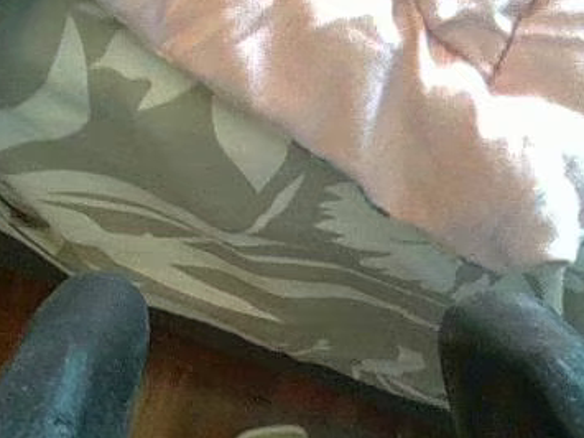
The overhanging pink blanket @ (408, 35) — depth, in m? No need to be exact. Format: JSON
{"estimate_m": 0.18}

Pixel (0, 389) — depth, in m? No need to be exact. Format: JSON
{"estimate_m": 0.06}

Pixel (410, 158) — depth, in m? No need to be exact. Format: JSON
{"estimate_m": 0.19}

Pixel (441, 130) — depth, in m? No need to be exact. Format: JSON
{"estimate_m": 0.18}

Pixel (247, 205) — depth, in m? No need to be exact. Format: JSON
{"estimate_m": 0.24}

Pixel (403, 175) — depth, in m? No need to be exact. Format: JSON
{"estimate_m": 0.19}

